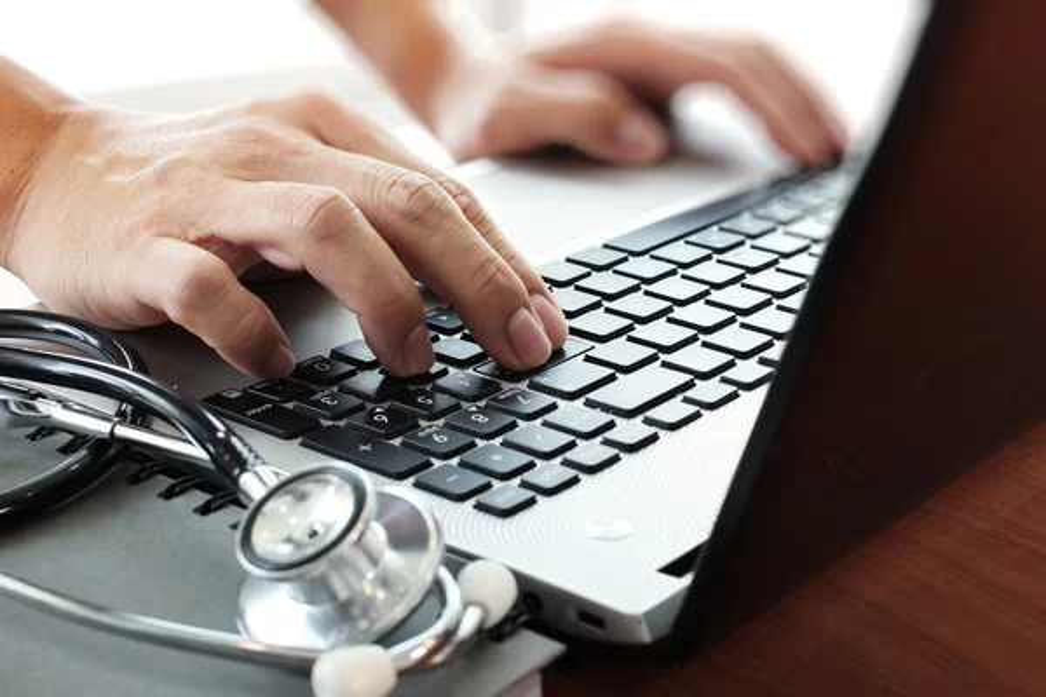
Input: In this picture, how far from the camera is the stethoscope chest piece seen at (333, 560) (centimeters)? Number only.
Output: 50.0
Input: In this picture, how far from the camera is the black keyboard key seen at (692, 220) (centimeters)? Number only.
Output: 83.8
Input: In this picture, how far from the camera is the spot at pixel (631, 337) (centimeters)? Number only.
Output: 69.5
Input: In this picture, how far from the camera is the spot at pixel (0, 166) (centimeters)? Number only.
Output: 75.1
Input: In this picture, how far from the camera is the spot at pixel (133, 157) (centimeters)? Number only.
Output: 74.2
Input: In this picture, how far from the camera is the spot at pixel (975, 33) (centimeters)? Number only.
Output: 45.2
